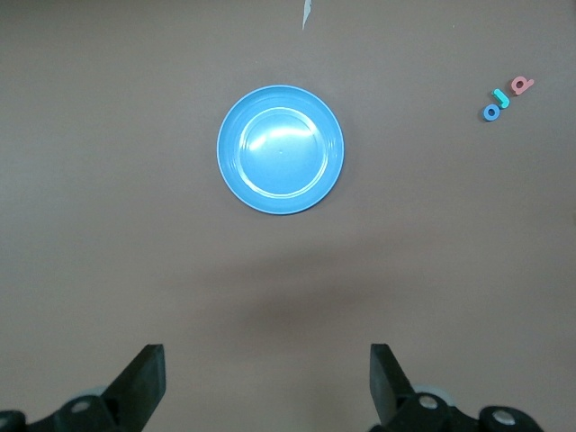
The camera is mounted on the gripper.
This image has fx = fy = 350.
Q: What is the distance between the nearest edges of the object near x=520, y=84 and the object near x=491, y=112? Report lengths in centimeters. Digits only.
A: 3.2
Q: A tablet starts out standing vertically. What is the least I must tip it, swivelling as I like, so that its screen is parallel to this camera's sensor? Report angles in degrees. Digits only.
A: 84
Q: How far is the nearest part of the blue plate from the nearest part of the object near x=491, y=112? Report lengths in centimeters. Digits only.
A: 22.7
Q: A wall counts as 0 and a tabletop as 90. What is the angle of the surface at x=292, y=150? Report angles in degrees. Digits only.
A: 89
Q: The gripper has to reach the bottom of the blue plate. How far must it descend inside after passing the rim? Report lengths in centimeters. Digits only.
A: 1.5
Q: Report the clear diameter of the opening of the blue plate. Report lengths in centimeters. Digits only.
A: 18.5
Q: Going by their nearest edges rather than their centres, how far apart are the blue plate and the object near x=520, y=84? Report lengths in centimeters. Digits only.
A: 27.5
